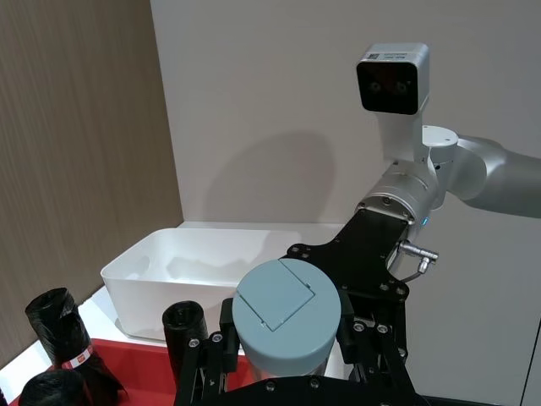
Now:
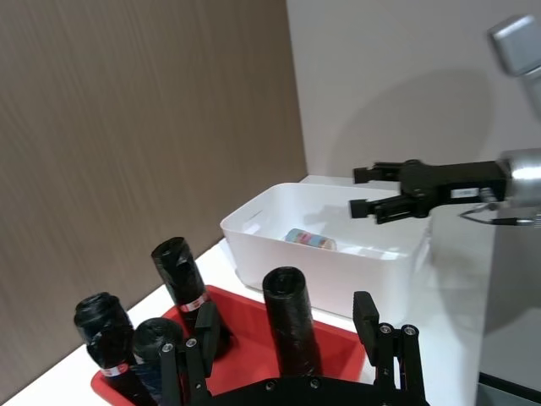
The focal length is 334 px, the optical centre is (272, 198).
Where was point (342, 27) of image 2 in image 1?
[213, 87]
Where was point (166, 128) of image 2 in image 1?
[32, 174]
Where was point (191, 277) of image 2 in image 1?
[76, 329]
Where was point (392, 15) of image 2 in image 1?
[255, 82]
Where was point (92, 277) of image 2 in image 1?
out of view
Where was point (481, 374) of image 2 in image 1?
hidden
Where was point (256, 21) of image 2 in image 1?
[131, 73]
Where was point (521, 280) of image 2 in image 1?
hidden
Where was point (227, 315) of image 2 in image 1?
[114, 367]
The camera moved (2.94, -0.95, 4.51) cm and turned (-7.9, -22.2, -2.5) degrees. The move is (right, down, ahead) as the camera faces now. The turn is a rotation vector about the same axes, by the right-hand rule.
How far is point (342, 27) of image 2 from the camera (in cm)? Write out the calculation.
Same point in image 1: (213, 87)
Lens distortion: small
With the camera's turn undone = (213, 87) rotated by (7.9, 22.2, 2.5) degrees = (351, 31)
Parallax in x = 351 - 342 = 9 px, too small to triangulate
Depth by eye ~ 79.1 cm
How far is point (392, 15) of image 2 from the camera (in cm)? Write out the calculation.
Same point in image 1: (255, 82)
Lens distortion: small
With the camera's turn undone = (255, 82) rotated by (7.9, 22.2, 2.5) degrees = (399, 20)
Parallax in x = 399 - 392 = 7 px, too small to triangulate
Depth by eye ~ 72.3 cm
